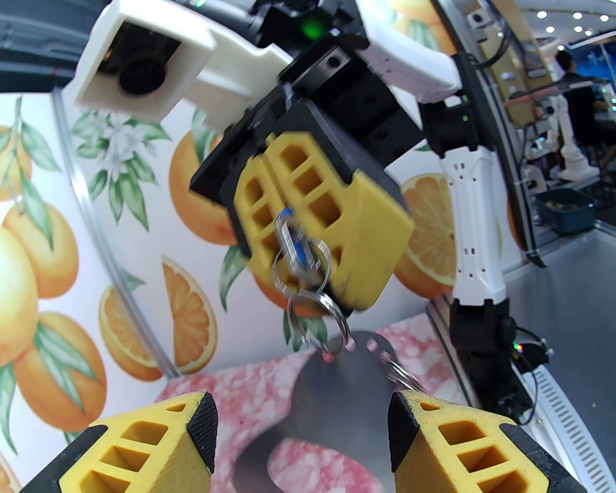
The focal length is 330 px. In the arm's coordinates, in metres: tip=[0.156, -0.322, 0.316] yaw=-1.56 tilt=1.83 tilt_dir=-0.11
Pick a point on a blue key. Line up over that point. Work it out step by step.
Blue key: at (297, 244)
Where the gripper would land: (283, 397)
Offset right in the picture ≈ 0.021 m
Offset up in the picture ≈ 0.018 m
Picture right, in the arm's axes = (cos(yaw), sin(yaw)) = (cos(-1.56), sin(-1.56)) = (0.011, -1.000)
Picture up, in the arm's axes = (-sin(yaw), cos(yaw)) = (1.000, 0.011)
Move = offset right × picture right + offset up × picture up = 0.021 × (0.011, -1.000) + 0.018 × (1.000, 0.011) = (0.018, -0.021) m
Goal = tip + move = (0.156, -0.322) + (0.018, -0.021) = (0.174, -0.343) m
Distance to move = √(0.018² + (-0.021)²) = 0.028 m
Lined up before the move (within 0.02 m)? 0.028 ≥ 0.02, so no
